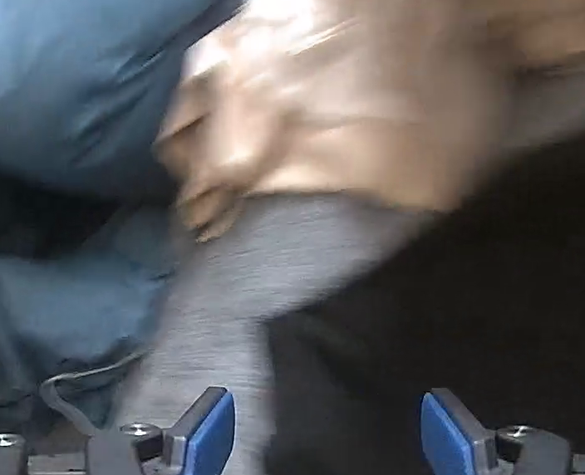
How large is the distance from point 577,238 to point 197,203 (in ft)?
0.92

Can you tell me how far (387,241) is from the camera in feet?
0.97

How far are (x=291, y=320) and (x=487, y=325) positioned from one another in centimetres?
12.2

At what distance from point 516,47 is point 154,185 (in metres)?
0.33

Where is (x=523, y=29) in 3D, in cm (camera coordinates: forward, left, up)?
(24.4, -9.8, 9.1)

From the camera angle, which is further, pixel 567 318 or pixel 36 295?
pixel 36 295

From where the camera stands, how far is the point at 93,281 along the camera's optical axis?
18.64 inches

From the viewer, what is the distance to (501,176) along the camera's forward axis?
25.4 cm

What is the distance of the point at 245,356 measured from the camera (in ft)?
1.12

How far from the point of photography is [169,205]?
50.1 cm

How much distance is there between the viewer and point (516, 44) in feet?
0.83

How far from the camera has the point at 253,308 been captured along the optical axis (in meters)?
0.36

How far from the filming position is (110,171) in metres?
0.48

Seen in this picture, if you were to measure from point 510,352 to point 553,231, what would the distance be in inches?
1.97

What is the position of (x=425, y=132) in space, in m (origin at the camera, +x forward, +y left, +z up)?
(0.273, -0.060, 0.048)

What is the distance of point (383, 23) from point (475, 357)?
0.469 ft

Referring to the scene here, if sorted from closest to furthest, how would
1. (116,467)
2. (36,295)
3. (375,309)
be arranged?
(116,467) → (375,309) → (36,295)

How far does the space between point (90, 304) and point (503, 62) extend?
0.35 metres

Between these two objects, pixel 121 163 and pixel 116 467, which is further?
pixel 121 163

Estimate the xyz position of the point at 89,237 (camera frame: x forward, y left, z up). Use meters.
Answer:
(0.501, 0.170, 0.002)

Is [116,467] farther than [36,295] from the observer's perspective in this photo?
No

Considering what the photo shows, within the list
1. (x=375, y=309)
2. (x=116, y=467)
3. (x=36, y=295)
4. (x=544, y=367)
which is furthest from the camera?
(x=36, y=295)

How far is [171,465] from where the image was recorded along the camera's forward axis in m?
0.10
